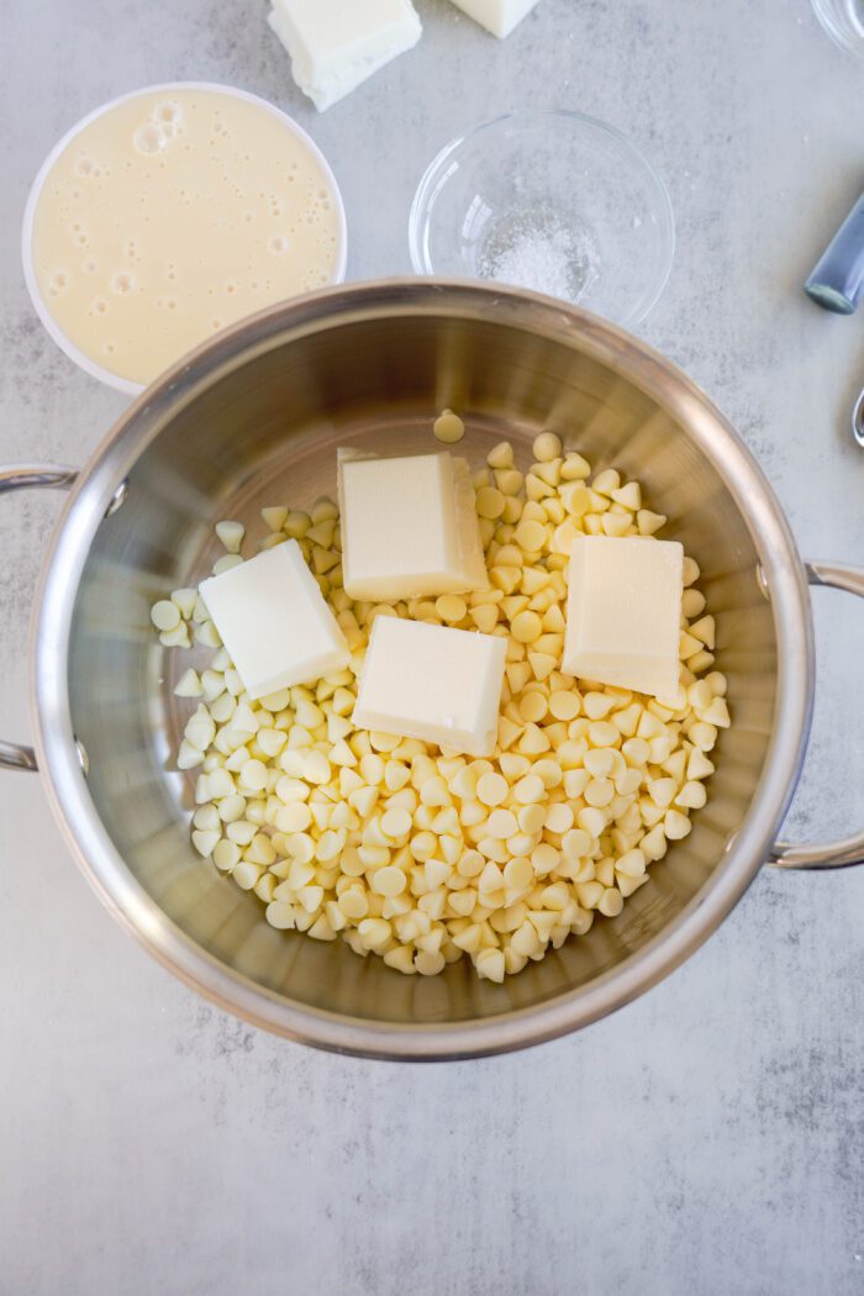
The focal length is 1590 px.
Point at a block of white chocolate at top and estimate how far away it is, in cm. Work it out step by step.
Location: (625, 614)
Edge pixels: (620, 540), (635, 691)
Size in pixels = sqrt((635 - 620)^2 + (691 - 540)^2) = 152 px
Physical size: about 4.7 cm
Distance = focal length * physical size / size in pixels = 1590 * 4.7 / 152 = 49.2 cm
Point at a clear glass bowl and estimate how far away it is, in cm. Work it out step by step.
Location: (548, 212)
Edge pixels: (419, 186), (673, 241)
Size in pixels = sqrt((673 - 419)^2 + (241 - 186)^2) = 260 px
Physical size: about 9.1 cm
Distance = focal length * physical size / size in pixels = 1590 * 9.1 / 260 = 55.6 cm
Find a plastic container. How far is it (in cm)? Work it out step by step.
Location: (64, 145)
Edge pixels: (31, 300), (285, 115)
Size in pixels = sqrt((285 - 31)^2 + (300 - 115)^2) = 314 px
Physical size: about 10.3 cm
Distance = focal length * physical size / size in pixels = 1590 * 10.3 / 314 = 52.2 cm
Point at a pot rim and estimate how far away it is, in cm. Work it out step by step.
Location: (148, 907)
Edge pixels: (45, 765), (802, 577)
Size in pixels = sqrt((802 - 45)^2 + (765 - 577)^2) = 780 px
Physical size: about 22.0 cm
Distance = focal length * physical size / size in pixels = 1590 * 22.0 / 780 = 44.8 cm
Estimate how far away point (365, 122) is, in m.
0.546
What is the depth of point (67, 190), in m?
0.528
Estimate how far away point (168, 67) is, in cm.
54.9
